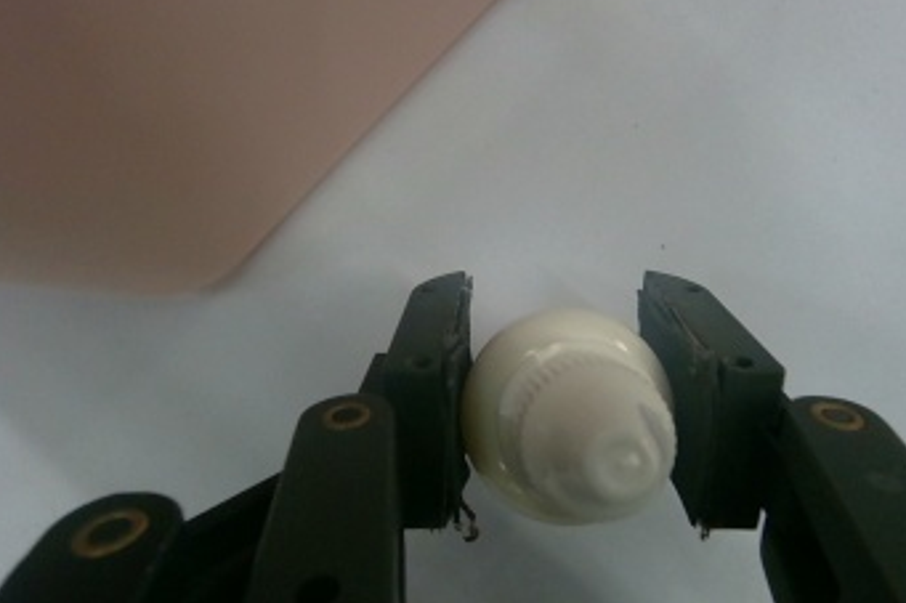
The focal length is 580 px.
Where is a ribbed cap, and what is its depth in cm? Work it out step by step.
Pixel: (569, 413)
Opposite edges: (544, 352), (625, 514)
Apparent size = √((625 - 544)² + (514 - 352)²) = 181 px
True size ≈ 2.3 cm
Depth = focal length × true size / apparent size = 580 × 2.3 / 181 = 7.4 cm
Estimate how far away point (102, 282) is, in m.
0.13
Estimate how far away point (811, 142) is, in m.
0.14
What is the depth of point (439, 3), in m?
0.14
